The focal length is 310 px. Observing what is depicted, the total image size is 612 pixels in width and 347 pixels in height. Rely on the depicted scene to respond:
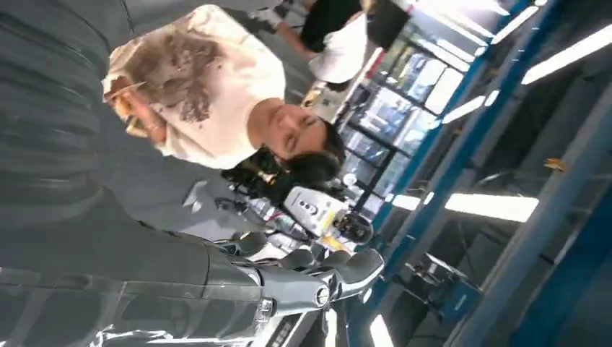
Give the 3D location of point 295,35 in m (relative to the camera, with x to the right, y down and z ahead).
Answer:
(-0.071, -0.917, 2.038)

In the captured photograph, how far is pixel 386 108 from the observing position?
198.81 inches

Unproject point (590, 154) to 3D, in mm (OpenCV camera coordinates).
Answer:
(1558, -119, 1696)

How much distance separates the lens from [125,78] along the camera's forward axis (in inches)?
34.63

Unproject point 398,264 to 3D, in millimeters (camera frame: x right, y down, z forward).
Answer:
(1041, 992, 3515)

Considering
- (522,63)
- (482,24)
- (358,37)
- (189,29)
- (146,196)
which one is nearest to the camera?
(189,29)

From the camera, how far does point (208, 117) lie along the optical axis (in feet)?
2.869

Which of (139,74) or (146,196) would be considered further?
(146,196)

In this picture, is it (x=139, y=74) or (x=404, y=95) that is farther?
(x=404, y=95)

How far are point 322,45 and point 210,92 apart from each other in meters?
1.271

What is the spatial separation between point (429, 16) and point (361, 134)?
2065mm

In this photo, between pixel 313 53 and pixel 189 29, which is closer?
pixel 189 29

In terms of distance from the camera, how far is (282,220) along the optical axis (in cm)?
209.0

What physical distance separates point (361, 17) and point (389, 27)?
893mm

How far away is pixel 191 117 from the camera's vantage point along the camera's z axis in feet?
2.863

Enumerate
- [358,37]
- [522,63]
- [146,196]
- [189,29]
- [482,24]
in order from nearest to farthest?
[189,29] < [358,37] < [146,196] < [522,63] < [482,24]

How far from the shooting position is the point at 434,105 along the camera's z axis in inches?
192.16

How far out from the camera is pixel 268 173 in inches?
81.21

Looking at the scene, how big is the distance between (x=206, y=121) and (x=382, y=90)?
4584 mm

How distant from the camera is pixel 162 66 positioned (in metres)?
0.870

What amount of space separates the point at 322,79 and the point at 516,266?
5.586 ft

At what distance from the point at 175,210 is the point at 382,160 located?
332.0 cm

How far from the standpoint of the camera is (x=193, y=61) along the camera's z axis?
2.843ft
